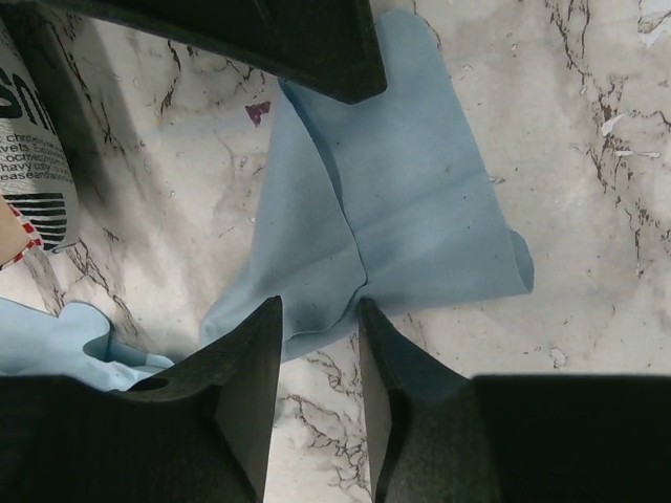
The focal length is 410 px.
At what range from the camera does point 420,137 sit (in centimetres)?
13.4

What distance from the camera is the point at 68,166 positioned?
0.15m

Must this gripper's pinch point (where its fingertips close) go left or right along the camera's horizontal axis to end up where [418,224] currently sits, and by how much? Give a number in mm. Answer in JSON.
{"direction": "right", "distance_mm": 35}

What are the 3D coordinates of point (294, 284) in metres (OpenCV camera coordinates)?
(-0.017, 0.011, 0.160)

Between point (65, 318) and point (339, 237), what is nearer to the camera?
point (339, 237)

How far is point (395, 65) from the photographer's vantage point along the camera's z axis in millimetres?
128

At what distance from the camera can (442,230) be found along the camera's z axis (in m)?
0.14

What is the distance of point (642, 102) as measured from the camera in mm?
119

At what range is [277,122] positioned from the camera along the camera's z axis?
142 mm

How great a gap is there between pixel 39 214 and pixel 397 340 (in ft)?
0.36

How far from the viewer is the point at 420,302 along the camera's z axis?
0.500ft

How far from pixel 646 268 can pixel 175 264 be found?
17.5 cm

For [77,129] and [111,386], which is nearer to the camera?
[77,129]

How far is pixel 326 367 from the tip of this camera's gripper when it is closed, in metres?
0.04

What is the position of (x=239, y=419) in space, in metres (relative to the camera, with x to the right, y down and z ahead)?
(-0.021, 0.035, 0.088)

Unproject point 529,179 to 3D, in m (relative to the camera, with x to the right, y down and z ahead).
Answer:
(0.062, -0.025, 0.133)

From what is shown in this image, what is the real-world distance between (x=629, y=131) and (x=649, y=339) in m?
0.07

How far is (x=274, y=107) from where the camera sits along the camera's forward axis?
141 mm

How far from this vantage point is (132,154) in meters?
0.16

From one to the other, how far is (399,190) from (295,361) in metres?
0.09

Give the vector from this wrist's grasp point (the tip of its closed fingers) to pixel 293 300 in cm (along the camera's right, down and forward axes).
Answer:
(-1.1, -0.2, 1.3)

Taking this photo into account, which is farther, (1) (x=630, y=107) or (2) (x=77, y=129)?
(2) (x=77, y=129)

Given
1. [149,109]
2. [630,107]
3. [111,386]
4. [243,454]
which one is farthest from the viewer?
[111,386]

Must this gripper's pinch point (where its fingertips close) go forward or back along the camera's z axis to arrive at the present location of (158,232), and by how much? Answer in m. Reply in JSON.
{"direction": "forward", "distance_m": 0.019}

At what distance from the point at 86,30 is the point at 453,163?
137mm

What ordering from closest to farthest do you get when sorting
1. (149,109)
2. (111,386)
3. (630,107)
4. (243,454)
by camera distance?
(243,454)
(630,107)
(149,109)
(111,386)

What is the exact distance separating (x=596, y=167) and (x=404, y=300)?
0.08 meters
